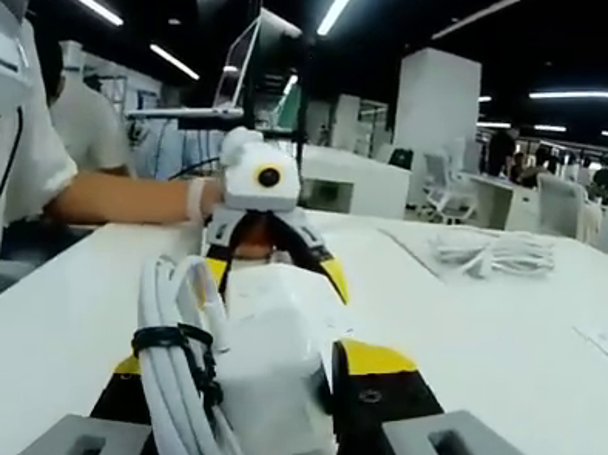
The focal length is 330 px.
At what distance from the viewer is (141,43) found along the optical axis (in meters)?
4.570

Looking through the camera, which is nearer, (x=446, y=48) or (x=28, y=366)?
(x=28, y=366)

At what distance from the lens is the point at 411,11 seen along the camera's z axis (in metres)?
3.635

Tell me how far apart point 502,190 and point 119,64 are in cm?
614.7

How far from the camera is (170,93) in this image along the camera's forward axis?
5239 millimetres

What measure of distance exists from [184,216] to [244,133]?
0.551 feet

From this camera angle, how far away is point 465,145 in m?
3.891

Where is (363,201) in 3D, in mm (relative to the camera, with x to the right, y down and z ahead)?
(415, -179, 2246)

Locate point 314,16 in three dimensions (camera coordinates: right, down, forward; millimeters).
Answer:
(236, -3194, 4219)

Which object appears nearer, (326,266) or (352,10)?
(326,266)

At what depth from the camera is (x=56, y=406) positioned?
4.89 inches

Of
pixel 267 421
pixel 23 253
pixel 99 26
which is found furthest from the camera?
pixel 99 26

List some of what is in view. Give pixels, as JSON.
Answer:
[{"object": "charger", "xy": [275, 353]}]

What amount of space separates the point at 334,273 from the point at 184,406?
0.253m

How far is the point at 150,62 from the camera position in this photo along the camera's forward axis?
4969 millimetres

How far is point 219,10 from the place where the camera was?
823mm

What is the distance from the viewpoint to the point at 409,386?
0.084 meters

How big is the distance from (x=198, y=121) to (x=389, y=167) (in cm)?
182.9
